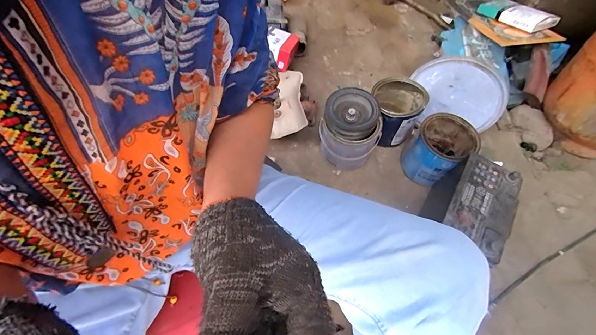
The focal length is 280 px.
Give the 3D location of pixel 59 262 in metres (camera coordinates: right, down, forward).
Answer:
(-0.236, 0.095, 0.277)

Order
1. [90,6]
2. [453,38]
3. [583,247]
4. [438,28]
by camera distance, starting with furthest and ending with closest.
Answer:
1. [438,28]
2. [453,38]
3. [583,247]
4. [90,6]

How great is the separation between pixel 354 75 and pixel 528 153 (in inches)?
24.77

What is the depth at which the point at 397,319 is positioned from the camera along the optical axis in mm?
329

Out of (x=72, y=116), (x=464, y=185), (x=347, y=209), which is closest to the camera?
(x=72, y=116)

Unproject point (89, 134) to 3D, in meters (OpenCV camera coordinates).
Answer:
(-0.150, -0.023, 0.200)

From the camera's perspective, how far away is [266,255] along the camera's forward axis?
16.9 centimetres

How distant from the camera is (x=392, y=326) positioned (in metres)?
0.332

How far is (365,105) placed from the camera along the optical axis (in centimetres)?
75.9

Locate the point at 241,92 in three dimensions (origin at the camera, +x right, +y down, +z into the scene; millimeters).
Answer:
(-56, -74, 277)

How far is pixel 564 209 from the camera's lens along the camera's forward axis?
0.805 metres

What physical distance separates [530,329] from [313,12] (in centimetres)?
139.2

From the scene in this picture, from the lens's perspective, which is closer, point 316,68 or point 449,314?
point 449,314

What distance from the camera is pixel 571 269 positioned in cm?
72.6

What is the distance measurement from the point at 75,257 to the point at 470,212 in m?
0.659

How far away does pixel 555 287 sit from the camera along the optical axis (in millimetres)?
708

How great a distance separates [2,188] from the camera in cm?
18.9

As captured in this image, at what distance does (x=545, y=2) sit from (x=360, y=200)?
1.084m

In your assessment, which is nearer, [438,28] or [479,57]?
[479,57]

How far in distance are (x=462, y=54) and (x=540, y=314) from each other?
81.1 cm

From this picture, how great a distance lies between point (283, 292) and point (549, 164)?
3.553 ft

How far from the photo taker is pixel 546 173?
86.0 cm

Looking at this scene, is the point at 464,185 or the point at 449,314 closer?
the point at 449,314
